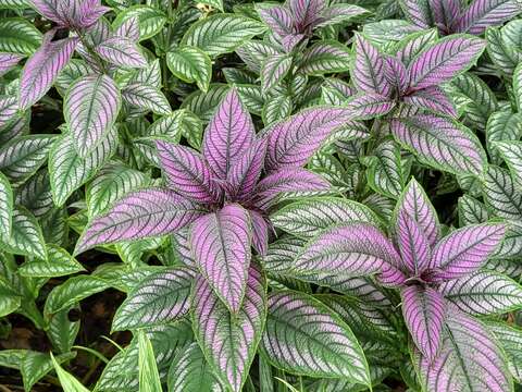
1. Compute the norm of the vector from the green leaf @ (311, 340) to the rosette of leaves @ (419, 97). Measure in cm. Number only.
33.7
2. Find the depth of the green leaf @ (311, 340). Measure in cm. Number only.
103.5
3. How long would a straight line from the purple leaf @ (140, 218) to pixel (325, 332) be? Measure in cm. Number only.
23.7
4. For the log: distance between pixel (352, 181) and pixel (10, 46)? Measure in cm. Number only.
60.2
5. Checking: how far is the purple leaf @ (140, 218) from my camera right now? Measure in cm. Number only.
97.4
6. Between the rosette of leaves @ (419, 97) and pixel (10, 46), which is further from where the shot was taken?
pixel (10, 46)
